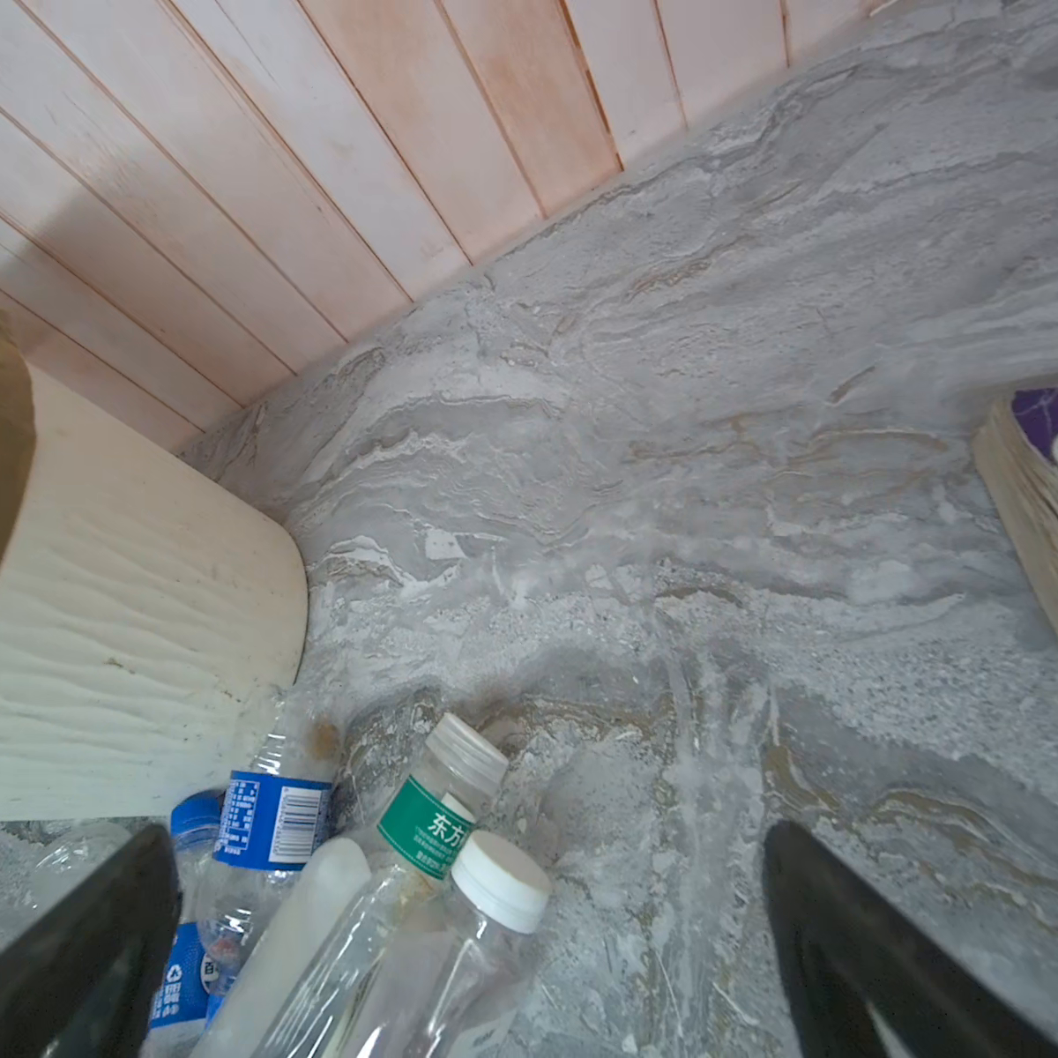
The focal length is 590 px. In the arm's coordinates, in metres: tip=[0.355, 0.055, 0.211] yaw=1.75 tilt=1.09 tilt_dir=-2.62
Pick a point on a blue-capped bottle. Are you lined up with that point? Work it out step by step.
Blue-capped bottle: pixel (275, 821)
Spot straight below the gripper: (725, 869)
Gap right in the picture ≈ -0.208 m
Gap up in the picture ≈ 0.023 m
Picture right, in the arm's axes = (cos(yaw), sin(yaw)) = (cos(1.75), sin(1.75)) = (-0.178, 0.984)
Picture up, in the arm's axes = (-sin(yaw), cos(yaw)) = (-0.984, -0.178)
Move = gap right · picture right + gap up · picture up = -0.208 · (-0.178, 0.984) + 0.023 · (-0.984, -0.178) = (0.014, -0.209) m
Goal = tip + move = (0.355, 0.055) + (0.014, -0.209) = (0.369, -0.154) m
Distance to move = √(0.014² + (-0.209)²) = 0.209 m
Lined up (within 0.02 m)? 0.209 ≥ 0.02, so no
